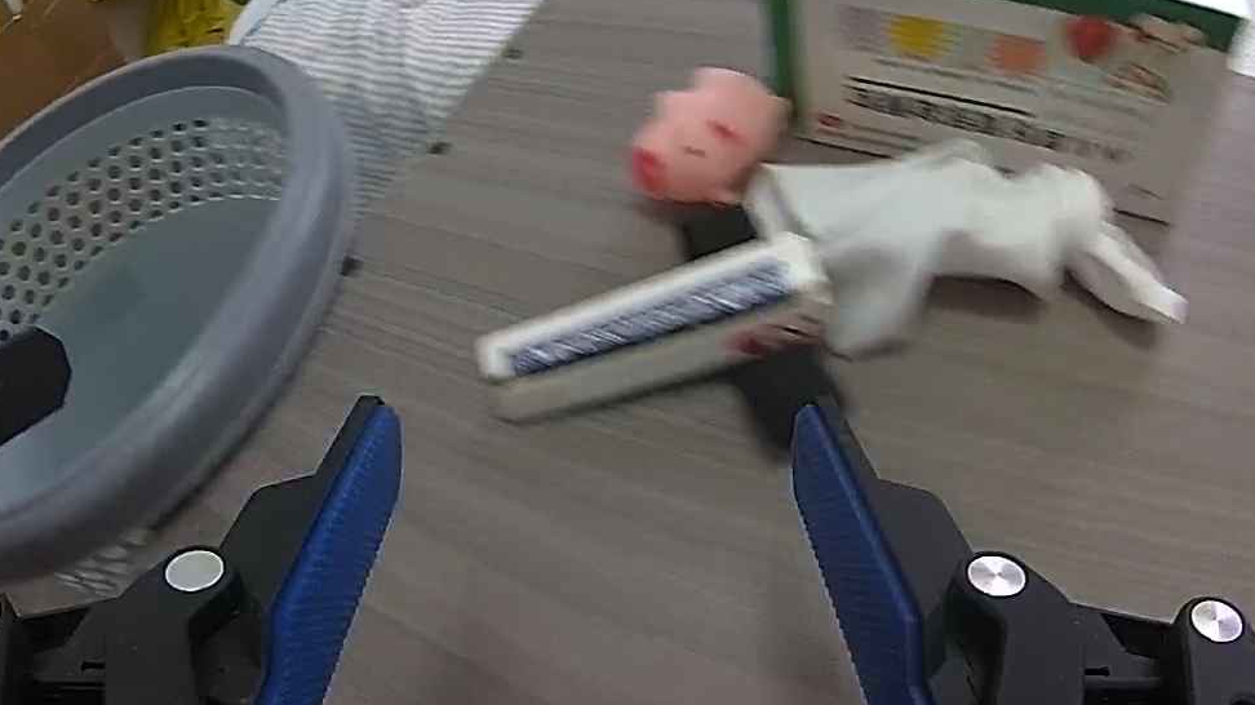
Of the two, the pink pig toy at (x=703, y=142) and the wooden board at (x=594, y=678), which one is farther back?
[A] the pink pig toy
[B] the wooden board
A
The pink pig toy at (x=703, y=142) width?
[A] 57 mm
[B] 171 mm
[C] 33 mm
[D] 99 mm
C
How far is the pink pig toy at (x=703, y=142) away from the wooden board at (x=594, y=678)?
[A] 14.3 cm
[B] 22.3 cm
A
